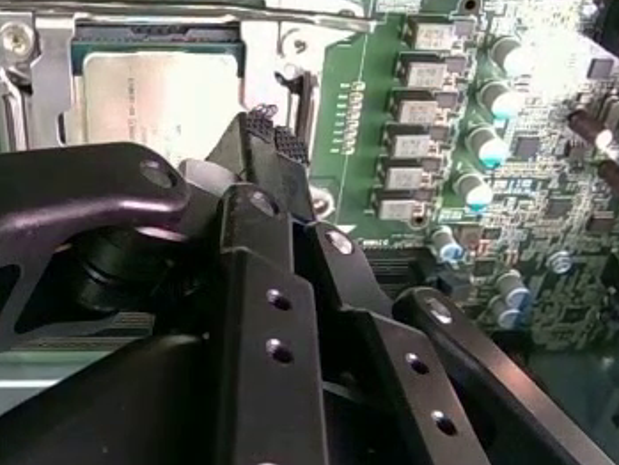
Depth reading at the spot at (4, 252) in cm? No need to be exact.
8

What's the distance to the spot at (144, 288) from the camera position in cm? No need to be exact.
11

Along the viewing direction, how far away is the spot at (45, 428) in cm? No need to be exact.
7

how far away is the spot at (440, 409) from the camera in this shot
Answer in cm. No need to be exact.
9

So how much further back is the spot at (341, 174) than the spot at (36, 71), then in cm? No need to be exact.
4

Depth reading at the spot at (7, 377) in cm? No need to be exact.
22

